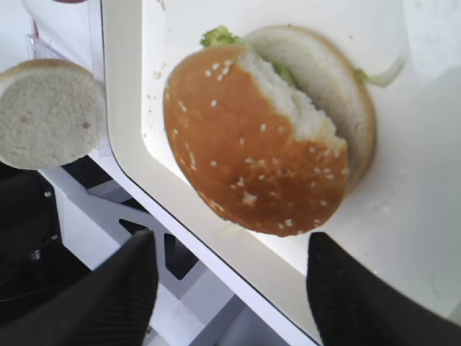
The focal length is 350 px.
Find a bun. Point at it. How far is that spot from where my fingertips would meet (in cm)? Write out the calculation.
Where the fingertips would meet: pixel (231, 259), depth ≈ 11.9 cm
Bun: pixel (261, 155), depth ≈ 13.0 cm
Forward = object depth - fingertip depth = 13.0 - 11.9 = 1.1 cm
Right of the fingertips ≈ 1.1 cm
Down from the fingertips ≈ -3.5 cm
Distance = √(forward² + right² + down²) = √(1.1² + 1.1² + (-3.5)²) = 3.8 cm
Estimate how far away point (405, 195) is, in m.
0.153
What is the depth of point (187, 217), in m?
0.247
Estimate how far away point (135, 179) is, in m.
0.273
